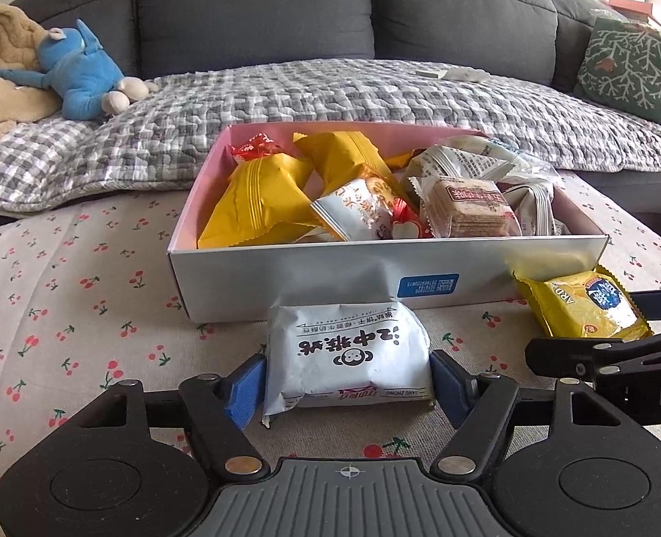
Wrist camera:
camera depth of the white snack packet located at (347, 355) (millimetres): 133
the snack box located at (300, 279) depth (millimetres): 173
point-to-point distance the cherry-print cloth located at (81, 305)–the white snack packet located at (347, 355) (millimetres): 185
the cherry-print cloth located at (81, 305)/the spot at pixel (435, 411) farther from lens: cherry-print cloth located at (81, 305)
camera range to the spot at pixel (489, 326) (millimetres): 182
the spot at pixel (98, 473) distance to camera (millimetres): 51
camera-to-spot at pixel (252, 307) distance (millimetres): 182
